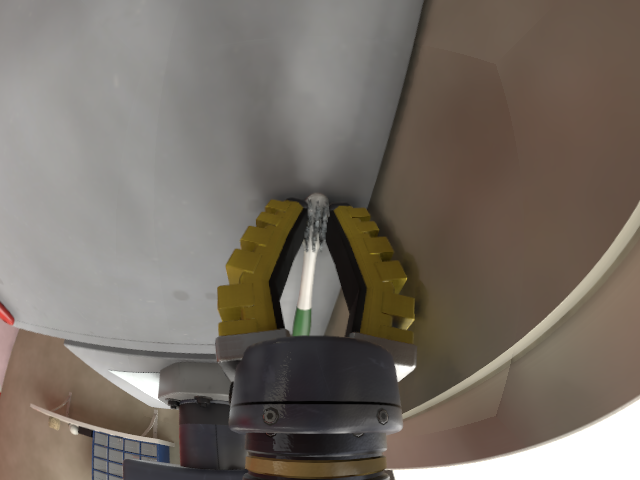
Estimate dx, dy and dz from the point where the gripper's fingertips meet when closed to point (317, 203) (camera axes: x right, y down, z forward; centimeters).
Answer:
(0.1, -1.6, 0.4)

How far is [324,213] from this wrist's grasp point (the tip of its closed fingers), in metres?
0.013

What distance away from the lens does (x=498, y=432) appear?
67 mm

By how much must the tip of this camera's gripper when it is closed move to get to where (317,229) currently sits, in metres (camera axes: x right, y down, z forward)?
(0.001, -0.004, 0.005)

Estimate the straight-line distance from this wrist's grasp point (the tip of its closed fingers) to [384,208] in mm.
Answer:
38

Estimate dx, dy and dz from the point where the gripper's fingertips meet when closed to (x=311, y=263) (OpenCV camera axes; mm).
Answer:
(-3, 16, 34)

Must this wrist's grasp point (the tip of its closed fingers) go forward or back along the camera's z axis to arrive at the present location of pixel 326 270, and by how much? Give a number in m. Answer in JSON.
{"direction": "forward", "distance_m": 0.050}

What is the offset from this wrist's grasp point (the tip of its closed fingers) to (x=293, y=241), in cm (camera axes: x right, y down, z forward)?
(-0.9, 0.2, -1.4)

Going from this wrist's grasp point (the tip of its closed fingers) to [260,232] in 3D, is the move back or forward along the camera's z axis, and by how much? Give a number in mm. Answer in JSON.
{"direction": "back", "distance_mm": 19}

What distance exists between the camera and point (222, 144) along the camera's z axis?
10.3 centimetres

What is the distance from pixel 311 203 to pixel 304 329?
0.120 metres

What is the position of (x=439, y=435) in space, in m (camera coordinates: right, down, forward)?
(0.065, 0.106, 0.102)

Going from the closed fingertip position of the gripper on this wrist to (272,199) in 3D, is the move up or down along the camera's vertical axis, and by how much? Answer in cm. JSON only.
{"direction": "up", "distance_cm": 1.8}

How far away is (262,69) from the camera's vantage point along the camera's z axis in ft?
0.277

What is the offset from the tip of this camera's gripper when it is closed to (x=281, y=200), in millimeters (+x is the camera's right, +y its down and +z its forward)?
(-18, -18, 6)

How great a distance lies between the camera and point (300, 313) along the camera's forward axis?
188 mm

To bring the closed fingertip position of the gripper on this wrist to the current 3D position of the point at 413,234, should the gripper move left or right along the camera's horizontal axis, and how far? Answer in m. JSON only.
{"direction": "right", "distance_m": 0.041}

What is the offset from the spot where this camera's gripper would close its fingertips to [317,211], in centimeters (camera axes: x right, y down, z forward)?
(0.1, -1.2, 0.4)
